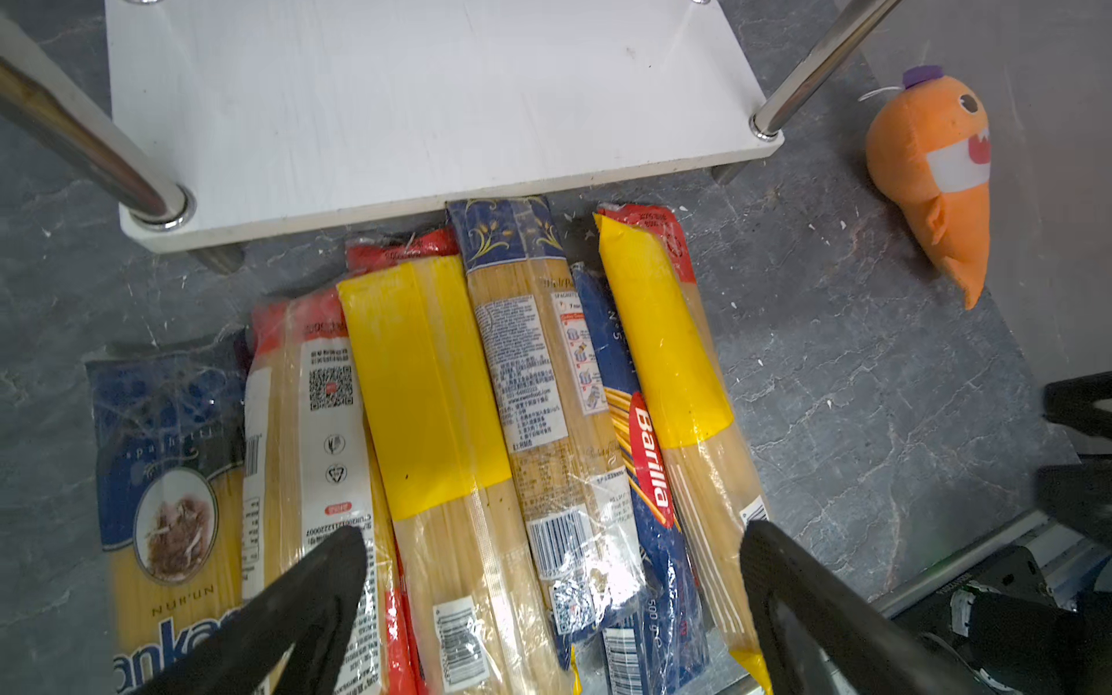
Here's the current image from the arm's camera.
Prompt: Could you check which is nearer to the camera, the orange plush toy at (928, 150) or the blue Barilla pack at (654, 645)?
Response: I'd say the blue Barilla pack.

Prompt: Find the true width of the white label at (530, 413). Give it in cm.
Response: I'd say 3.8 centimeters.

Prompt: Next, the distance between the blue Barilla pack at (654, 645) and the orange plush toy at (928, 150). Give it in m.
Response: Around 0.508 meters.

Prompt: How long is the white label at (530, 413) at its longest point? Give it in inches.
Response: close to 3.5 inches

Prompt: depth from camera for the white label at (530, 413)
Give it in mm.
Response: It's about 234 millimeters away.

